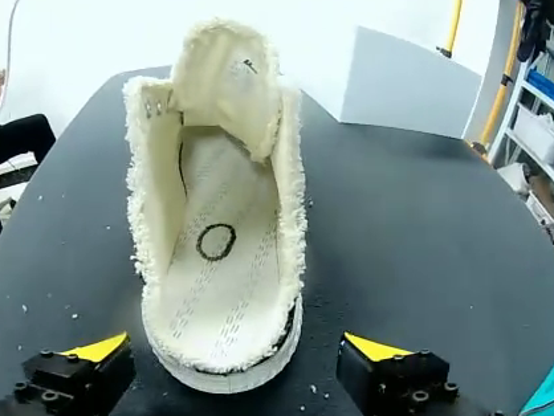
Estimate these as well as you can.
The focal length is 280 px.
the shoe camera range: 20.6 centimetres
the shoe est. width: 7.6 centimetres
